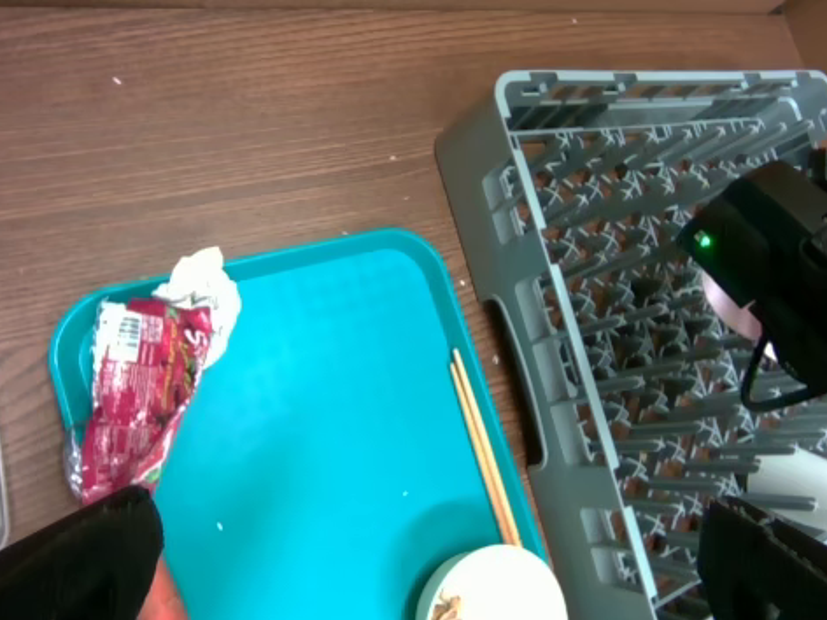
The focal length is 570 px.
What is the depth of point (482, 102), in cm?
47.1
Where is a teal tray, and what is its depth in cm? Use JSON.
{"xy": [321, 498], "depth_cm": 42.9}
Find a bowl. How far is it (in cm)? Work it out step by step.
Position in the image: (501, 580)
Endpoints: (424, 587), (559, 587)
Apparent span = 559 - 424 = 135 px
Actual span ≈ 10.8 cm
Depth = focal length * actual span / apparent span = 570 * 10.8 / 135 = 45.6 cm
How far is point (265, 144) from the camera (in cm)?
47.9
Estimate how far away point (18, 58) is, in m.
0.415
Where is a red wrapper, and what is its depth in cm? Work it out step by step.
Position in the image: (155, 335)
Endpoints: (94, 398), (185, 410)
Apparent span = sqrt((185 - 94)^2 + (410 - 398)^2) = 92 px
Actual span ≈ 5.8 cm
Depth = focal length * actual span / apparent span = 570 * 5.8 / 92 = 35.9 cm
